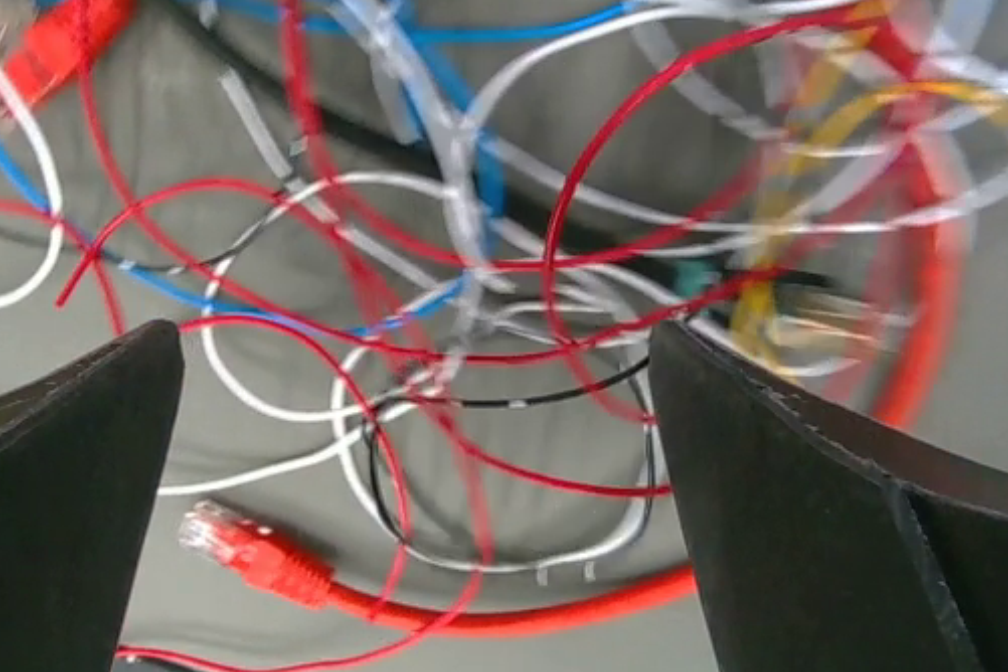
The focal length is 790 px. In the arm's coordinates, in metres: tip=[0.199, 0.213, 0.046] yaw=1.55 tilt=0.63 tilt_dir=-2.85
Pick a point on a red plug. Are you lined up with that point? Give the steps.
Red plug: at (270, 564)
Spot straight below the gripper: (446, 282)
Offset right in the picture ≈ -0.046 m
Offset up in the picture ≈ -0.083 m
Picture right, in the arm's axes = (cos(yaw), sin(yaw)) = (cos(1.55), sin(1.55)) = (0.021, 1.000)
Picture up, in the arm's axes = (-sin(yaw), cos(yaw)) = (-1.000, 0.021)
Move = offset right * picture right + offset up * picture up = -0.046 * (0.021, 1.000) + (-0.083) * (-1.000, 0.021) = (0.082, -0.048) m
Goal = tip + move = (0.199, 0.213) + (0.082, -0.048) = (0.281, 0.165) m
Length of the move = sqrt(0.082^2 + (-0.048)^2) = 0.095 m
Lined up (within 0.02 m)? 0.095 >= 0.02, so no
